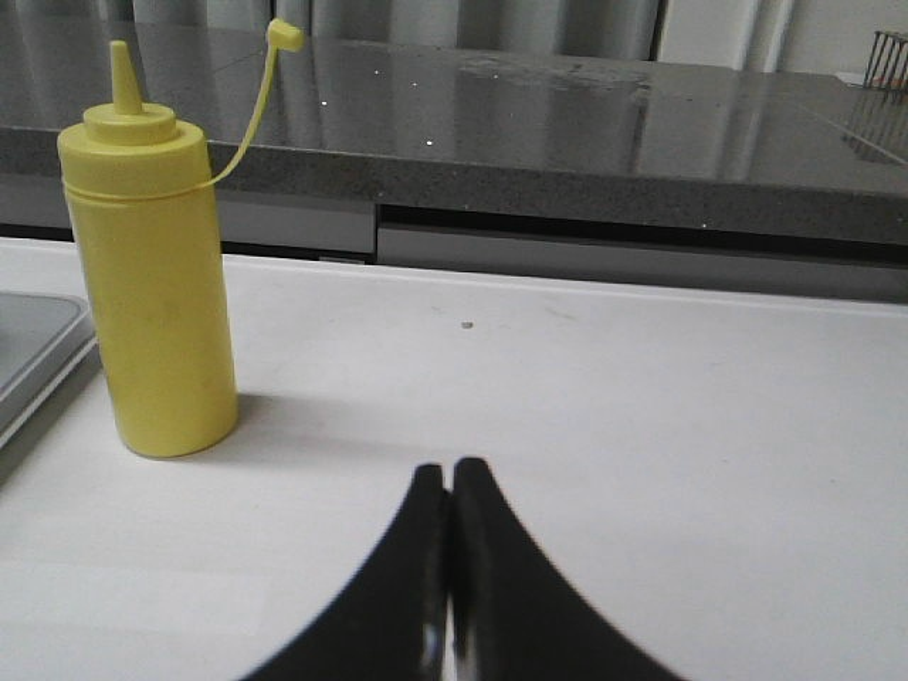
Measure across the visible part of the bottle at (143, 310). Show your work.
Physical span: about 17.3 cm
Endpoints: (129, 448), (166, 106)
Span in the image = sqrt((166 - 129)^2 + (448 - 106)^2) = 344 px
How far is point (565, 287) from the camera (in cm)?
57.6
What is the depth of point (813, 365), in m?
0.490
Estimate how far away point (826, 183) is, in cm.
54.9
